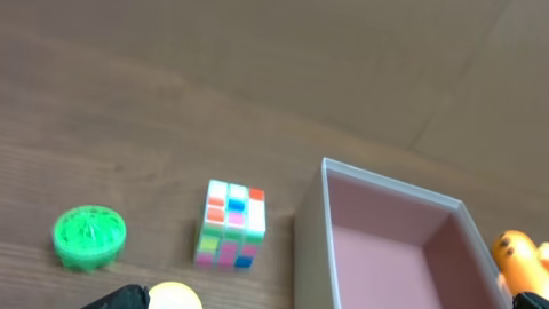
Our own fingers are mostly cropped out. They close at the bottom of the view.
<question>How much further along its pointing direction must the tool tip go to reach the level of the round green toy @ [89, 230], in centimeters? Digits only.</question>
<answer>18.1</answer>
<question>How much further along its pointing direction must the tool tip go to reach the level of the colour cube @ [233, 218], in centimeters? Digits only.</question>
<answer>21.2</answer>
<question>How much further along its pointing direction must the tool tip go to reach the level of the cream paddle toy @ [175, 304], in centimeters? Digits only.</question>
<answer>14.6</answer>
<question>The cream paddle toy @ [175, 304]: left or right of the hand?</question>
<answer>left</answer>
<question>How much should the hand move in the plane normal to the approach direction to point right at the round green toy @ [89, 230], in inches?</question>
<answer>7.8 to the left, 4.1 down</answer>
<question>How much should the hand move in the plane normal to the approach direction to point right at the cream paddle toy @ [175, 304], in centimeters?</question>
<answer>12.3 to the left, 15.1 down</answer>
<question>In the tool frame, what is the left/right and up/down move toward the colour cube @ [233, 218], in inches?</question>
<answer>3.4 to the left, 4.4 down</answer>
